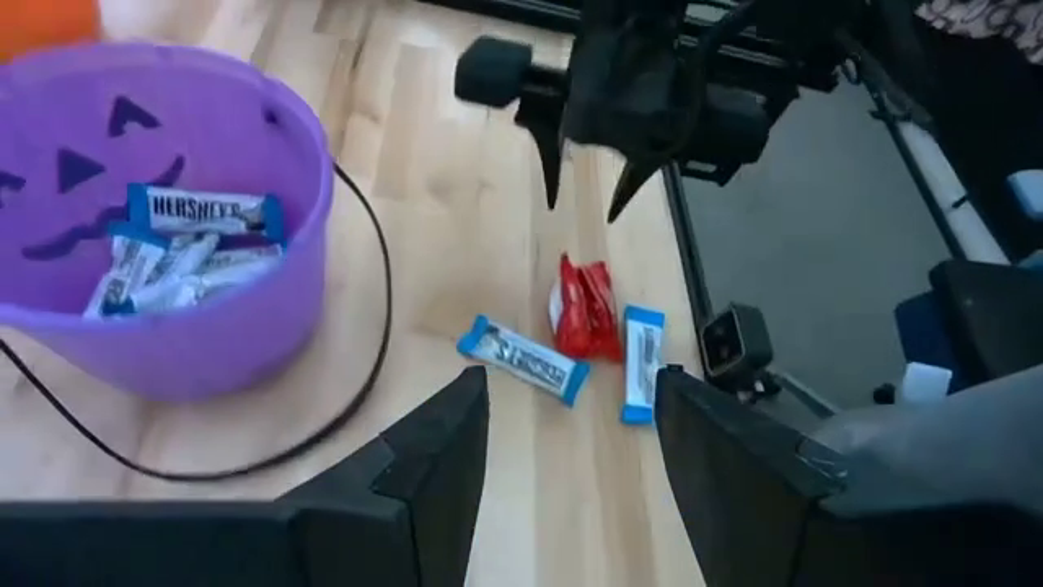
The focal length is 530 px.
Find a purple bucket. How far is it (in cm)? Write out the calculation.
Pixel: (121, 113)
Edges: (166, 48), (166, 400)
Size in pixels = 400 − 48 = 352 px
Real size ≈ 19.6 cm
Depth = focal length × real size / size in pixels = 530 × 19.6 / 352 = 29.5 cm
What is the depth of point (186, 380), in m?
0.278
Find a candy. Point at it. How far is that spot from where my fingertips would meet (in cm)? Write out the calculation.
Where the fingertips would meet: pixel (574, 390), depth ≈ 11.0 cm
Candy: pixel (494, 344), depth ≈ 37.9 cm
Forward = object depth − fingertip depth = 37.9 − 11.0 = 26.9 cm
Right of the fingertips ≈ -3.3 cm
Down from the fingertips ≈ 1.4 cm
Total distance = √(forward² + right² + down²) = √(26.9² + (-3.3)² + 1.4²) = 27.1 cm
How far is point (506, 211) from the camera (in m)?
0.460
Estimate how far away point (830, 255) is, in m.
1.784
